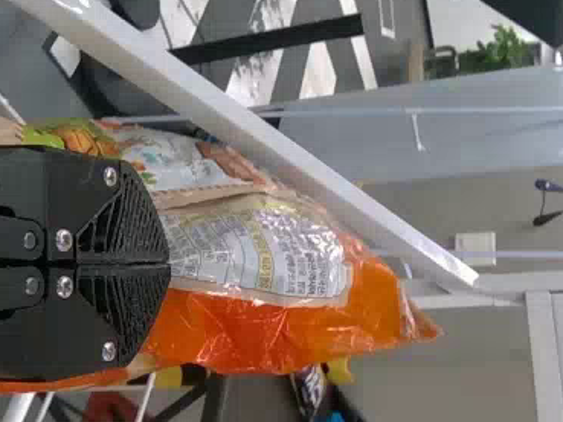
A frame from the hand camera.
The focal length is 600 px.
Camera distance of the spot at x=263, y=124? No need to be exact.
The spot at x=263, y=124 sits about 30 cm away.
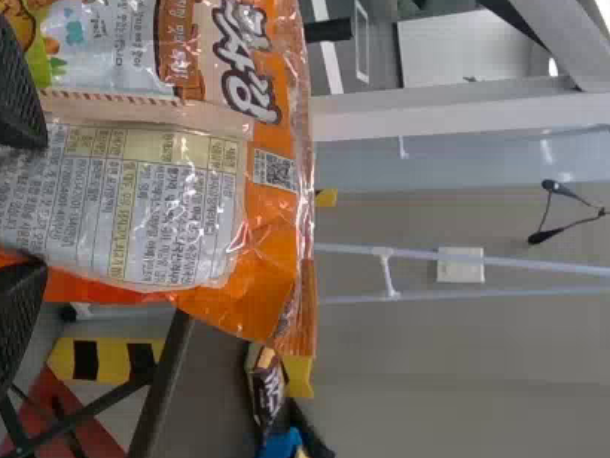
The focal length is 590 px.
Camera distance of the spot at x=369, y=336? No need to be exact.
The spot at x=369, y=336 sits about 148 cm away.
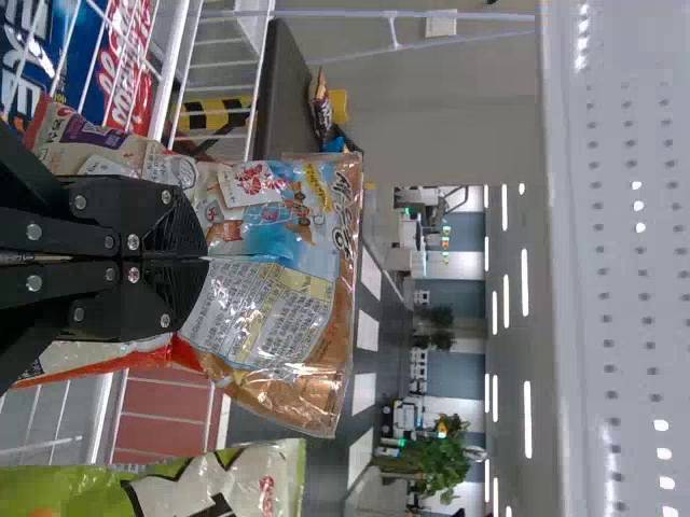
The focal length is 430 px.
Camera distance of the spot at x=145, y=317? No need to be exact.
The spot at x=145, y=317 sits about 13 cm away.
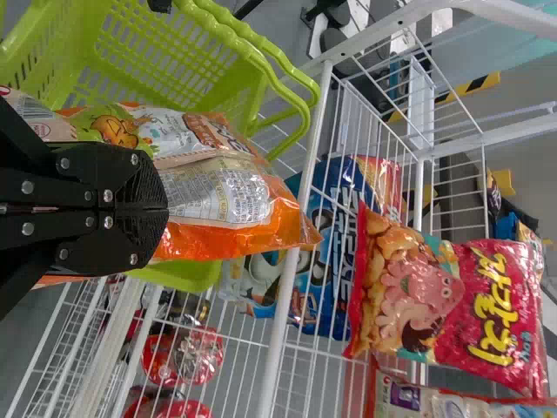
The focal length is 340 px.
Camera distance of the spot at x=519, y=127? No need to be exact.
The spot at x=519, y=127 sits about 48 cm away.
